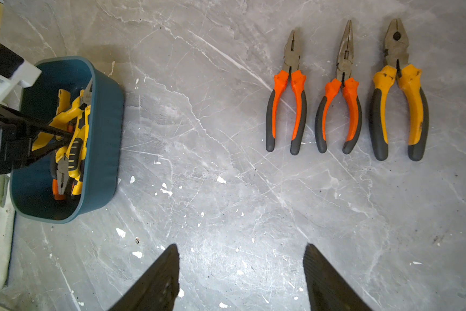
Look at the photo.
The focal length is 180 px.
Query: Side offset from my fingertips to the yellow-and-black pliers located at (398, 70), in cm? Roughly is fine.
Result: Right: 20 cm
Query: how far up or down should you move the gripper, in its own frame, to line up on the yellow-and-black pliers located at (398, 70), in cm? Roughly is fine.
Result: Up: 7 cm
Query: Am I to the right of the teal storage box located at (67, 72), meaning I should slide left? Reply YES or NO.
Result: YES
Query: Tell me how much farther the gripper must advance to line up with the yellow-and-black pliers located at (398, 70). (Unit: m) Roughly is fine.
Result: Around 0.19 m
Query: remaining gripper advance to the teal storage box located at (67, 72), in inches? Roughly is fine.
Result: Around 11 in
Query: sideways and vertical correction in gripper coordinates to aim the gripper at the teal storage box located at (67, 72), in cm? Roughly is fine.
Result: Left: 31 cm, up: 6 cm
